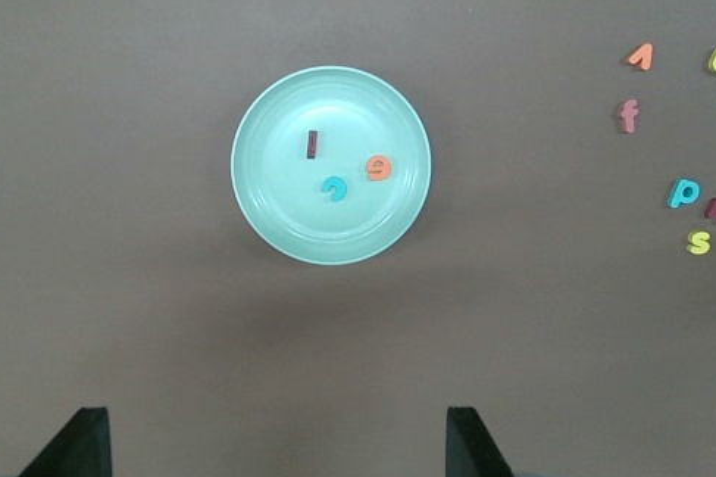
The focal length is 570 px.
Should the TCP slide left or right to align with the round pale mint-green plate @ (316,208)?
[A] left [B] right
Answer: B
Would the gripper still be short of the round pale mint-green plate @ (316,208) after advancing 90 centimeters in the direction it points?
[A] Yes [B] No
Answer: B
